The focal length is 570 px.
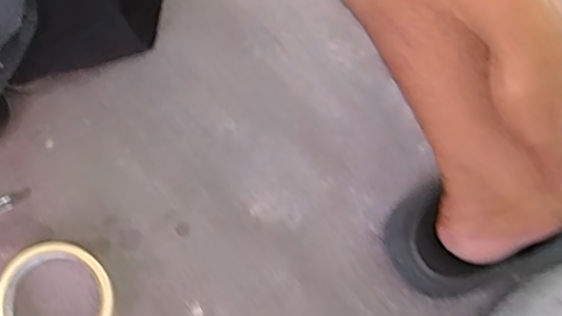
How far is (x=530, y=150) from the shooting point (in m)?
0.418

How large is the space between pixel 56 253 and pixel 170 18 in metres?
0.247

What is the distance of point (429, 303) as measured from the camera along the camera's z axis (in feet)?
1.683

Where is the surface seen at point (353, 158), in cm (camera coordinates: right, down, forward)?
(6.4, 0.0, 53.6)

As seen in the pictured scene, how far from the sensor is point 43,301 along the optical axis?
454 mm

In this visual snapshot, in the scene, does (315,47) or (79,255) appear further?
(315,47)

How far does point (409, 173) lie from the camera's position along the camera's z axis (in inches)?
21.11

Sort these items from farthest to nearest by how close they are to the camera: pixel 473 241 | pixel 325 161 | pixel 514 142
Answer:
pixel 325 161
pixel 473 241
pixel 514 142

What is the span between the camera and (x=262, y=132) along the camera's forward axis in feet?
1.732

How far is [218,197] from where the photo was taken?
19.86 inches

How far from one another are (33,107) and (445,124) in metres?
0.352

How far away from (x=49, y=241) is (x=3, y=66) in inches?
5.87

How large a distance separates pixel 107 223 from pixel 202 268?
91mm

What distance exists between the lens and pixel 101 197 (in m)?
0.485

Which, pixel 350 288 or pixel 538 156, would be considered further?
pixel 350 288

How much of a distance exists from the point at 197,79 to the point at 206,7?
0.254 feet

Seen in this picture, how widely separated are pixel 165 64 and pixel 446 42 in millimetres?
252

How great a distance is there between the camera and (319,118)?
0.543 m

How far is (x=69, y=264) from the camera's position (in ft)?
1.535

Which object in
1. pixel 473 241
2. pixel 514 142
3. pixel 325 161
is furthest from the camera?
pixel 325 161

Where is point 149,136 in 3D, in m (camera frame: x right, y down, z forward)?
(-0.120, -0.020, 0.507)

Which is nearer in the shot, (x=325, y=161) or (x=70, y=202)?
(x=70, y=202)

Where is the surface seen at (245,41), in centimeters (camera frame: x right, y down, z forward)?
(-3.6, -11.2, 55.0)
